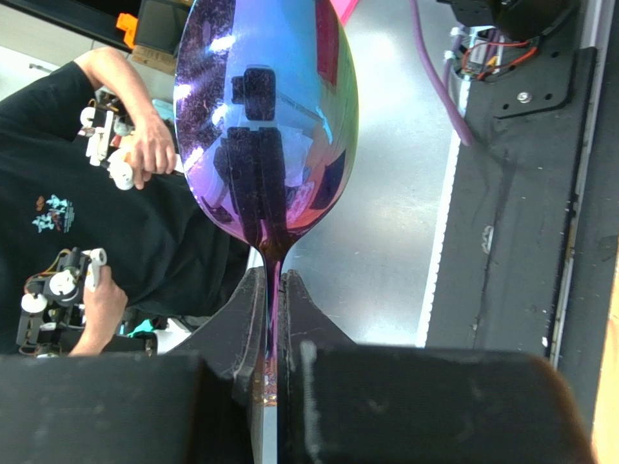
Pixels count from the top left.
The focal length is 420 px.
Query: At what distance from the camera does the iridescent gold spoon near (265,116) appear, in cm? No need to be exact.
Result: 9cm.
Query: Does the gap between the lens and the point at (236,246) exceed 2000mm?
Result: No.
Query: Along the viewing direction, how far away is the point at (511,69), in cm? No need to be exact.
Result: 43cm.
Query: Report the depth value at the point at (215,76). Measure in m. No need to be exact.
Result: 0.09m.
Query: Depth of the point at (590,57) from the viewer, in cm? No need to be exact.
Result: 38cm.
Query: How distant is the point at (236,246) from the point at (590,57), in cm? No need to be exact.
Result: 79cm.
